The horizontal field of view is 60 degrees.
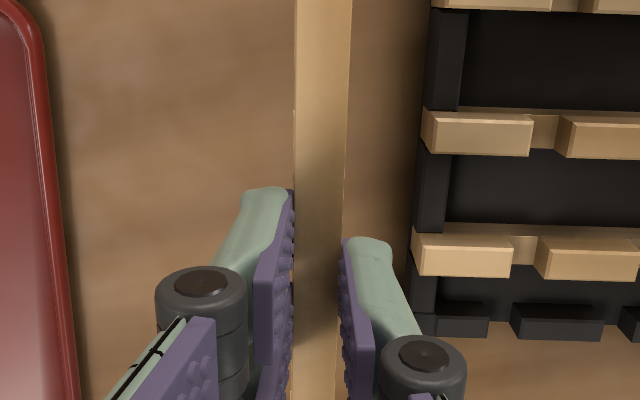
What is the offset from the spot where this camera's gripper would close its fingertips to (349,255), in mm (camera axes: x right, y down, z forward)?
(8, -10, 3)

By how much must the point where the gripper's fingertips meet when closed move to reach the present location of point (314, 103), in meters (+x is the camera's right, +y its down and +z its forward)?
(0.000, -0.046, -0.004)

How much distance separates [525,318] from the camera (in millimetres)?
220

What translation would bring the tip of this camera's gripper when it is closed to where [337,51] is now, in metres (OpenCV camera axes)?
(0.005, -0.057, -0.008)

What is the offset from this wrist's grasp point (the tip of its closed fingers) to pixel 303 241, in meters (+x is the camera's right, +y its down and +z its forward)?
(-0.003, -0.013, 0.007)

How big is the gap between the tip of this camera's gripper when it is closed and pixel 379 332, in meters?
0.028

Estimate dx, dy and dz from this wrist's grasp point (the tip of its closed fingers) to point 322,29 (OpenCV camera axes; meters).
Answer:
(0.002, -0.061, -0.010)

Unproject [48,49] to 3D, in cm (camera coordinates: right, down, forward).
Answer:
(-9.9, -5.5, 20.2)

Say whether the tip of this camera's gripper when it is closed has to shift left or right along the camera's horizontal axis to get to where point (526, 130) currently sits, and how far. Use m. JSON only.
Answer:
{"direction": "right", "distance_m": 0.069}

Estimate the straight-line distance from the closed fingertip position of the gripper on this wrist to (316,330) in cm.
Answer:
2.0

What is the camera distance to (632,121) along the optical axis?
0.186m

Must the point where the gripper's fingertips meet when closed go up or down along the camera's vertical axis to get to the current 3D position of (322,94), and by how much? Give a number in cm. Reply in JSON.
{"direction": "up", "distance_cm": 4.8}

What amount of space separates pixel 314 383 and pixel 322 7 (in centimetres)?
9.8

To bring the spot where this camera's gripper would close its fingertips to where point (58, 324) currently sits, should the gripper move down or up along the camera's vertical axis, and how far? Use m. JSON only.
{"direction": "down", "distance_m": 0.028}

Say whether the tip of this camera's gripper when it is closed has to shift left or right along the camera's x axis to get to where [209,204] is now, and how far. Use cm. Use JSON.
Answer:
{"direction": "left", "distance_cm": 4.3}

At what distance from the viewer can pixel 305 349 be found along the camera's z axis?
149 millimetres

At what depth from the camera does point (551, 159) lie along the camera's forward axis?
0.210 metres

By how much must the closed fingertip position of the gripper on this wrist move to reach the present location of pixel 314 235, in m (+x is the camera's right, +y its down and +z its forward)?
(0.000, -0.015, 0.007)
